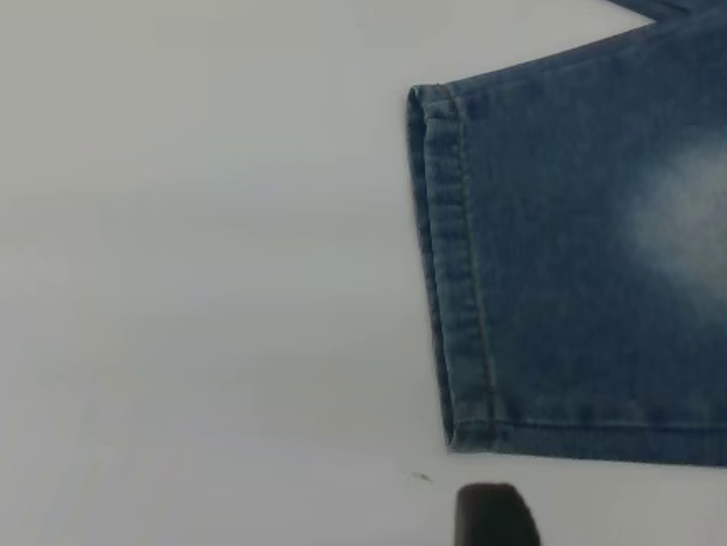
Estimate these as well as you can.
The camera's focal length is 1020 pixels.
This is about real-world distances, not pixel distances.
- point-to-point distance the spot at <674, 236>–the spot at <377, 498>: 16.5 cm
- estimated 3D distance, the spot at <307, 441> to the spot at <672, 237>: 17.2 cm
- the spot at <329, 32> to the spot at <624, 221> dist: 17.5 cm
